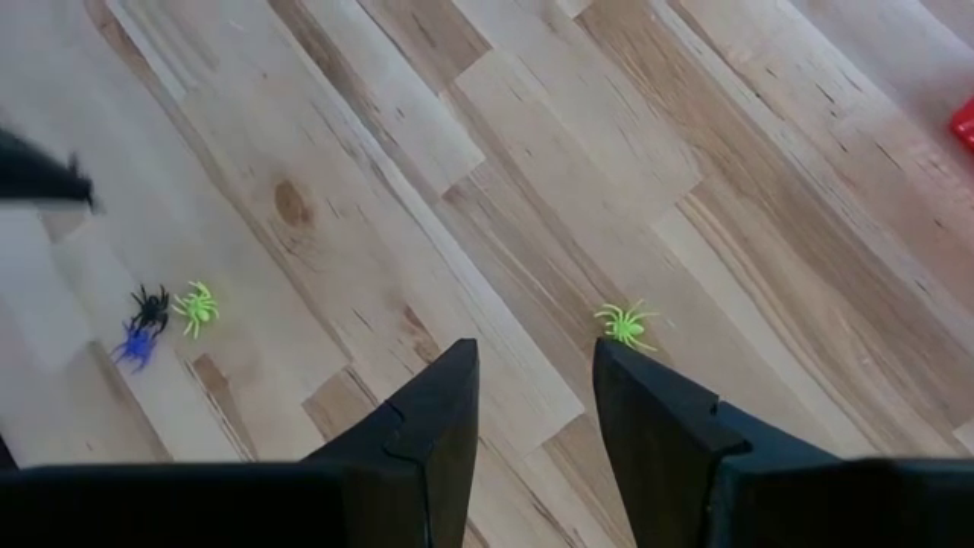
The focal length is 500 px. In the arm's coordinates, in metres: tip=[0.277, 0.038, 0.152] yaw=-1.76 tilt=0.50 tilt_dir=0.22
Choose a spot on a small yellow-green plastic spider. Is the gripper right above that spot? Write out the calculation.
Small yellow-green plastic spider: at (198, 303)
Spot straight below the gripper: (577, 337)
Offset right in the image: about -0.233 m
Offset up in the image: about 0.019 m
Image right, in the arm's axes = (cos(yaw), sin(yaw)) = (cos(-1.76), sin(-1.76)) = (-0.188, -0.982)
Image up, in the arm's axes = (-sin(yaw), cos(yaw)) = (0.982, -0.188)
Move = offset right * image right + offset up * image up = -0.233 * (-0.188, -0.982) + 0.019 * (0.982, -0.188) = (0.062, 0.225) m
Target = tip + move = (0.277, 0.038) + (0.062, 0.225) = (0.339, 0.263) m
Length of the move = sqrt(0.062^2 + 0.225^2) = 0.233 m
Lined up (within 0.02 m)? 0.233 >= 0.02, so no
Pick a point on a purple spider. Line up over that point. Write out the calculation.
Purple spider: at (137, 349)
Spot straight below the gripper: (577, 337)
Offset right in the image: about -0.275 m
Offset up in the image: about -0.011 m
Image right, in the arm's axes = (cos(yaw), sin(yaw)) = (cos(-1.76), sin(-1.76)) = (-0.188, -0.982)
Image up, in the arm's axes = (-sin(yaw), cos(yaw)) = (0.982, -0.188)
Move = offset right * image right + offset up * image up = -0.275 * (-0.188, -0.982) + (-0.011) * (0.982, -0.188) = (0.041, 0.272) m
Target = tip + move = (0.277, 0.038) + (0.041, 0.272) = (0.318, 0.310) m
Length of the move = sqrt(0.041^2 + 0.272^2) = 0.275 m
Lined up before moving (within 0.02 m)? 0.275 >= 0.02, so no
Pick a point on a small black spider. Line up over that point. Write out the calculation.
Small black spider: at (154, 305)
Spot straight below the gripper: (577, 337)
Offset right in the image: about -0.265 m
Offset up in the image: about 0.017 m
Image right, in the arm's axes = (cos(yaw), sin(yaw)) = (cos(-1.76), sin(-1.76)) = (-0.188, -0.982)
Image up, in the arm's axes = (-sin(yaw), cos(yaw)) = (0.982, -0.188)
Move = offset right * image right + offset up * image up = -0.265 * (-0.188, -0.982) + 0.017 * (0.982, -0.188) = (0.067, 0.257) m
Target = tip + move = (0.277, 0.038) + (0.067, 0.257) = (0.344, 0.295) m
Length of the move = sqrt(0.067^2 + 0.257^2) = 0.266 m
Lined up before moving (within 0.02 m)? 0.266 >= 0.02, so no
